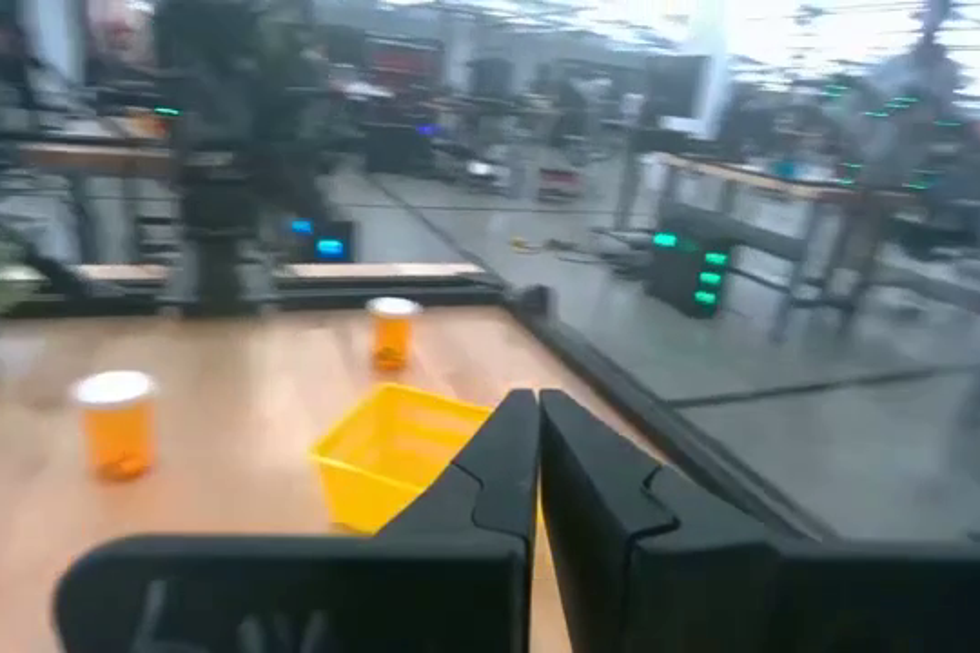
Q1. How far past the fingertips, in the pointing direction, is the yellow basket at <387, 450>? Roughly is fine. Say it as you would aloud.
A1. Thirty centimetres

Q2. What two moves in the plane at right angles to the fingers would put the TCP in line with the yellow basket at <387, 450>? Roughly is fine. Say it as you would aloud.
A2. Eight centimetres left, twenty centimetres down

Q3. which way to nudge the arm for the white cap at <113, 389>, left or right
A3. Left

